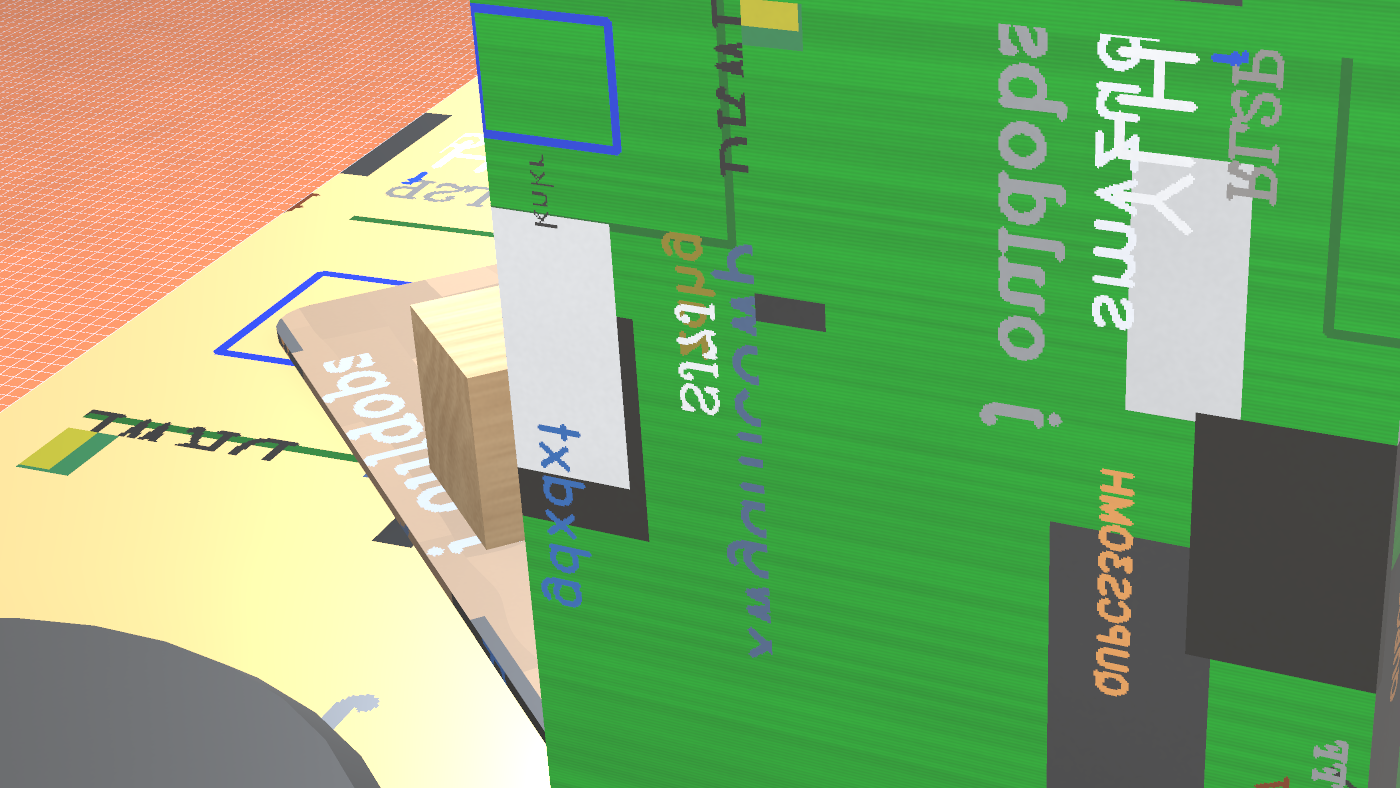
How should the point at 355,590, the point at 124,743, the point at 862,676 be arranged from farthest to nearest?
the point at 355,590, the point at 124,743, the point at 862,676

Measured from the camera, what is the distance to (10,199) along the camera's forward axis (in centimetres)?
226.3

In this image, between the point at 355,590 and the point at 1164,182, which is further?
the point at 355,590

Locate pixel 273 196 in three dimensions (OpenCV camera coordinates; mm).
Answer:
(-398, -184, 2232)

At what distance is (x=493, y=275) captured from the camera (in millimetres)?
531

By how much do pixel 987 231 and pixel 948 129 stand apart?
0.43 inches

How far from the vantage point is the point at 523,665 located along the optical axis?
1.280 ft

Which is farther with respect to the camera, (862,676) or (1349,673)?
(862,676)

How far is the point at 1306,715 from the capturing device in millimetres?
241

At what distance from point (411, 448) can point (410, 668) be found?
7.3cm

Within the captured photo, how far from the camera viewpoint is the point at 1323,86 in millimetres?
212

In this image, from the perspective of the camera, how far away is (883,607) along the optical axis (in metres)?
0.259

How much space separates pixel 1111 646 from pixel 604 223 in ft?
0.227

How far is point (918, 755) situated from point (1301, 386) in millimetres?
66

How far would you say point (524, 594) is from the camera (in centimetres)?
41.0

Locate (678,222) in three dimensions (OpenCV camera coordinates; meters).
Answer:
(-0.002, -0.018, 0.249)

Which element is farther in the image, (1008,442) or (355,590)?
(355,590)

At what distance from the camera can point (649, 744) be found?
0.932ft

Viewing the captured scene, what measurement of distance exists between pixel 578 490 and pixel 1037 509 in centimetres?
5.5

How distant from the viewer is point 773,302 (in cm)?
24.8

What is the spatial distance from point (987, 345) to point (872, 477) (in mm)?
22

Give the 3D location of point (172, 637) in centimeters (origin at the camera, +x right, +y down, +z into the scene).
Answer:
(-9.0, 4.2, 40.8)

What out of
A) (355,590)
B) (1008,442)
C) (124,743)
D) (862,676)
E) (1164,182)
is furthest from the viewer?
(355,590)
